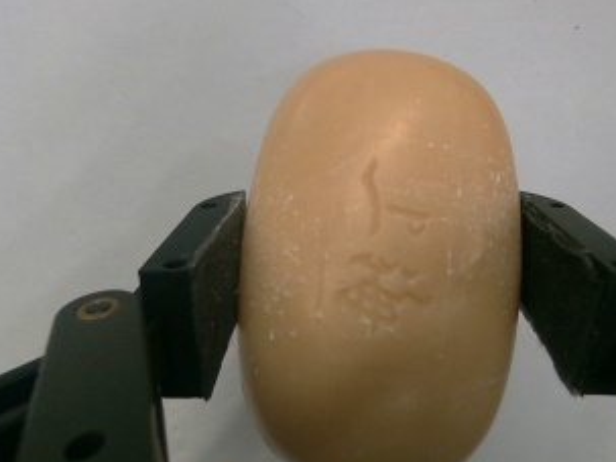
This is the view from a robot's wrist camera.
Need depth of the bar at x=381, y=265 from the camera.
(A) 7.5 cm (B) 34.4 cm (C) 16.1 cm
(A) 7.5 cm
How much is the distance from the bar at x=381, y=265 to point x=41, y=314?
(A) 12.4 cm (B) 7.1 cm
(A) 12.4 cm
Point x=432, y=53 vs point x=360, y=448: is the first one nearer the camera?
(A) Yes (B) No
(B) No
